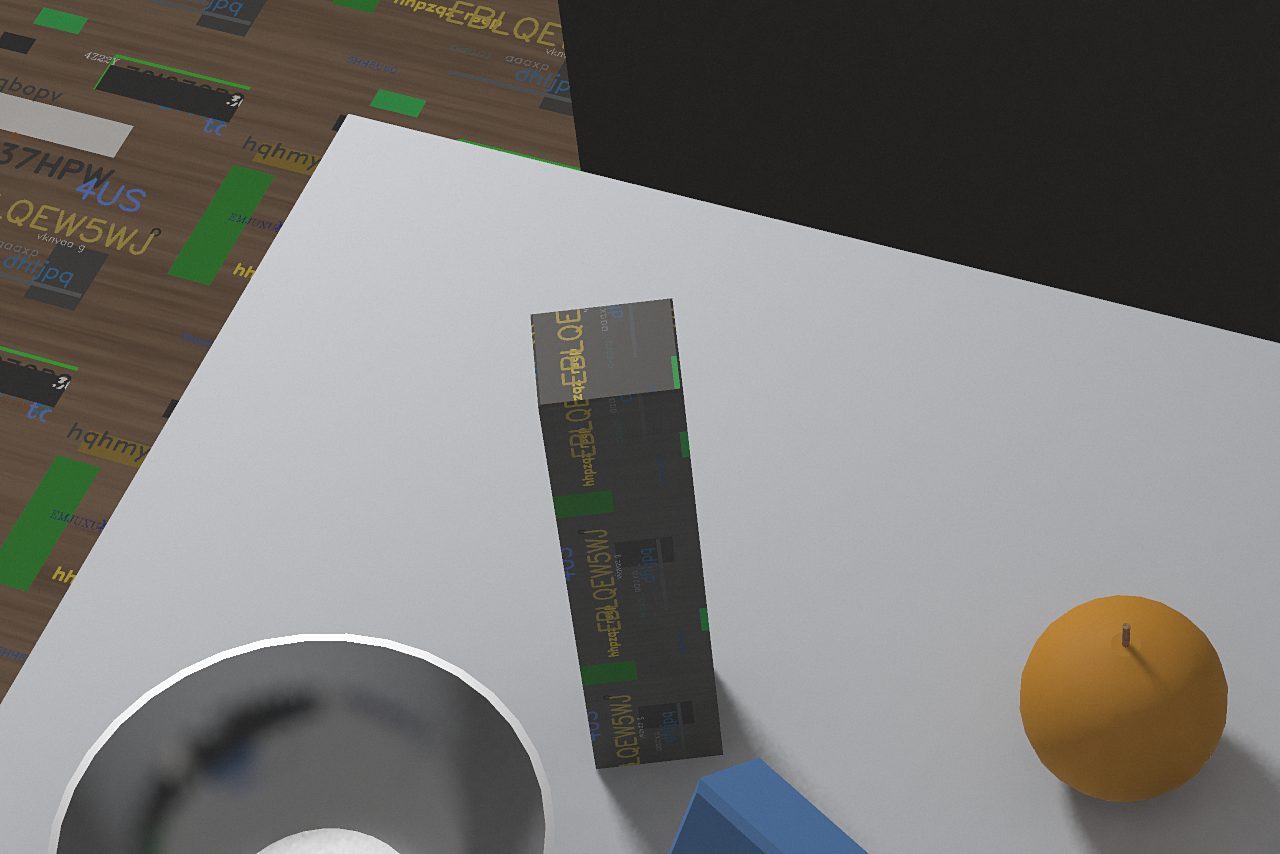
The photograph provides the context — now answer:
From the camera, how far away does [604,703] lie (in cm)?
123.7

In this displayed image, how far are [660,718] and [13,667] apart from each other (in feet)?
3.284

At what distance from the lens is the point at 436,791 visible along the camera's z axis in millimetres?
1250

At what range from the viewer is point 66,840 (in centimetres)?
121.2

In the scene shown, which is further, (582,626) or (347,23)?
(347,23)

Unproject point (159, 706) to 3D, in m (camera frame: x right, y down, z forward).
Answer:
(-0.160, 0.093, 1.242)

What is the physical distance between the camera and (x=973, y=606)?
129.8 cm

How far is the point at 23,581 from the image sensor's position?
7.260 feet

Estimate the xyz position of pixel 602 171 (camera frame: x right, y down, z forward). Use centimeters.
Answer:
(-1.8, -12.2, 178.0)

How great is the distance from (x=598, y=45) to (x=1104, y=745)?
0.602 m

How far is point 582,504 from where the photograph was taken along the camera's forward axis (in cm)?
115.1

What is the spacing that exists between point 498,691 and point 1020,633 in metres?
0.182

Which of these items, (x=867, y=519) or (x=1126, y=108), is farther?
(x=1126, y=108)

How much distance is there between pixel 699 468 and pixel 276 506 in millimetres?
154

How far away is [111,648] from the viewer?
1.315 metres

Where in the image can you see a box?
[628, 529]

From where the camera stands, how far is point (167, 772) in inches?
49.14

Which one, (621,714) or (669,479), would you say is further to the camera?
(621,714)
